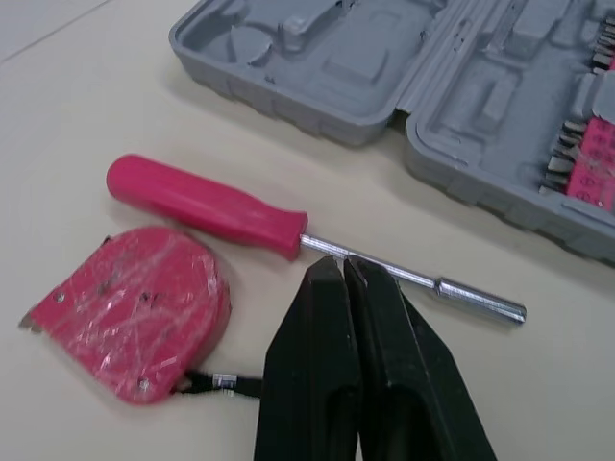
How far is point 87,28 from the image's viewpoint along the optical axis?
0.737 ft

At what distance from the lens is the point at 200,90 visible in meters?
0.198

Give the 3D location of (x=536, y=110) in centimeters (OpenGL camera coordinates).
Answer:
(10.7, 5.8, -17.8)

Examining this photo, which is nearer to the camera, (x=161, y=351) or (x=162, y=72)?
(x=161, y=351)

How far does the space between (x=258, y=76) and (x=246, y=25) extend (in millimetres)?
53

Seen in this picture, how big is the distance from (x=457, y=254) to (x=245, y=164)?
0.335 ft

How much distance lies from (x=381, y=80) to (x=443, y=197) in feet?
0.234

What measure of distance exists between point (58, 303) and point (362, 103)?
156 mm

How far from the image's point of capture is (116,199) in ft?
0.536

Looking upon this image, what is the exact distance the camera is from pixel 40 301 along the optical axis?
0.150 m

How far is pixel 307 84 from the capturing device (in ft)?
0.635

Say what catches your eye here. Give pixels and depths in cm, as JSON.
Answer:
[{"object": "tape measure", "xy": [135, 307], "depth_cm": 12.9}, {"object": "screwdriver", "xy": [208, 206], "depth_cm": 14.6}]

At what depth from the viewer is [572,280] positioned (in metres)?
0.152

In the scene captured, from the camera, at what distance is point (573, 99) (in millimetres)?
181

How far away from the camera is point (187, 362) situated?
0.416ft

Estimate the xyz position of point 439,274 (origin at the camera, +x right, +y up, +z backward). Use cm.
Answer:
(5.2, -1.7, -15.3)

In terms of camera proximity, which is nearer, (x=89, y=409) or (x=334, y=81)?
(x=89, y=409)

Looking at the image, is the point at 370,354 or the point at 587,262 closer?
the point at 370,354
